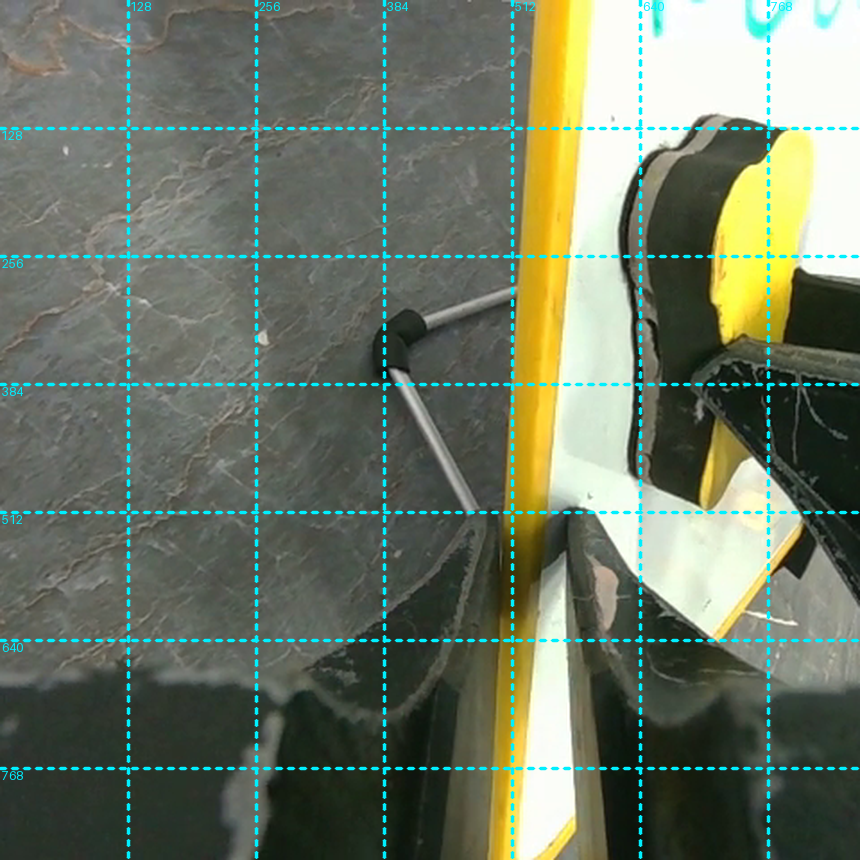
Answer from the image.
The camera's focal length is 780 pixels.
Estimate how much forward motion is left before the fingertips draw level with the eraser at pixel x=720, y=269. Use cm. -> 1.7
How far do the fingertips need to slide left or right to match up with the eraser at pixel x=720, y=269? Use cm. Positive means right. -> 3.0
